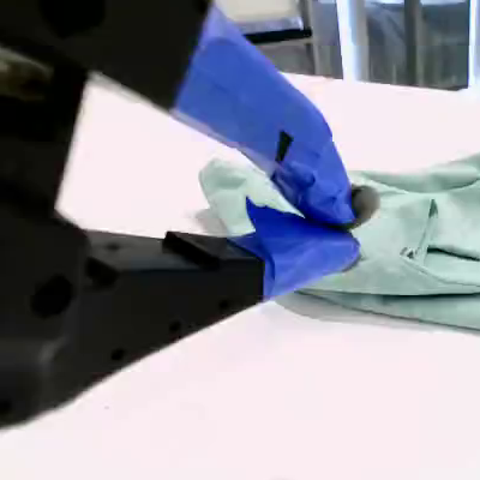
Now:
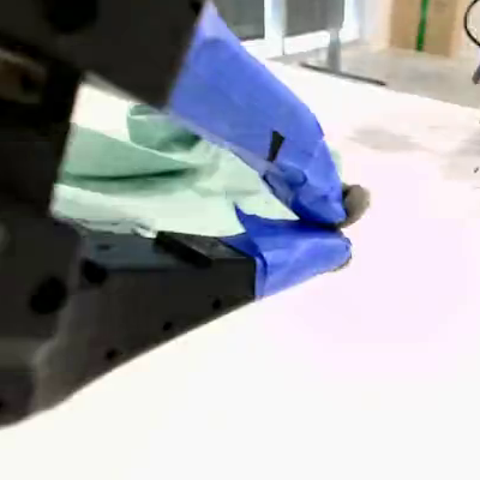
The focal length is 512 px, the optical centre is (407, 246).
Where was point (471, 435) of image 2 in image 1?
out of view
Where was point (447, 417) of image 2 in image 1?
out of view
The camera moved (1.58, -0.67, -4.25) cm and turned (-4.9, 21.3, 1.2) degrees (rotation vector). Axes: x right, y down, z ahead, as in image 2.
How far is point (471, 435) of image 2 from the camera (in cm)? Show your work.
Match in image 1: out of view, so can't triangulate
Depth by eye ≈ 19.6 cm
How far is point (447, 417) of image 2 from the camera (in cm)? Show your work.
Match in image 1: out of view, so can't triangulate
Depth by eye ≈ 20.2 cm
